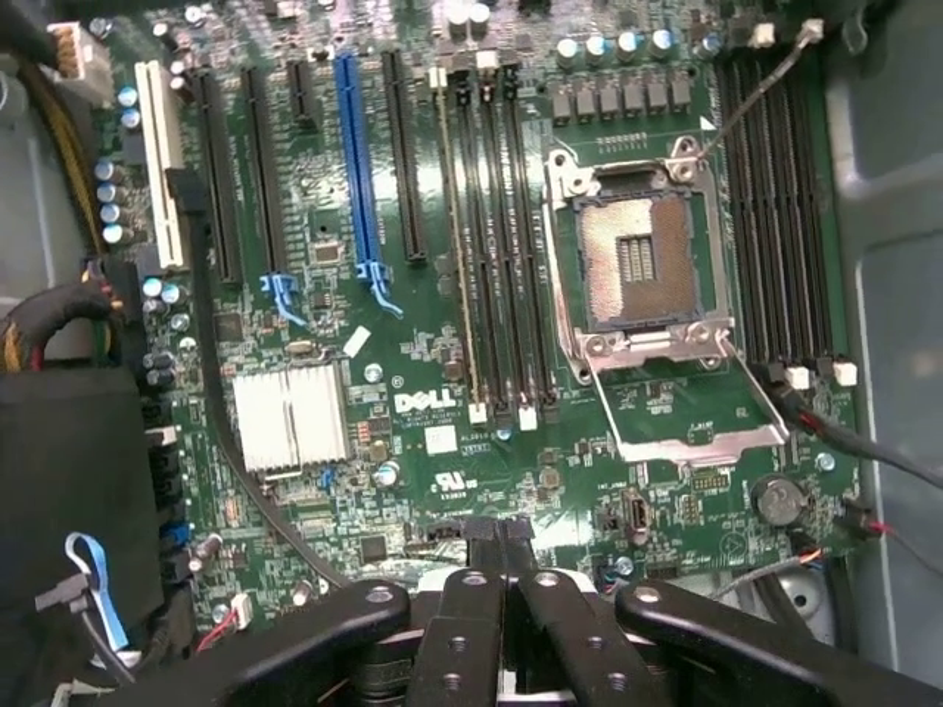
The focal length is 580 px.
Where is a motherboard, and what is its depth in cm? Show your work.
Location: (498, 295)
Edges: (147, 323), (836, 246)
Size in the image = sqrt((836 - 147)**2 + (323 - 246)**2) = 693 px
True size ~ 30.9 cm
Depth = focal length * true size / size in the image = 580 * 30.9 / 693 = 25.9 cm
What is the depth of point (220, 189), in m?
0.247
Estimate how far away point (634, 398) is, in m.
0.258
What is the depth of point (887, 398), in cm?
24.2
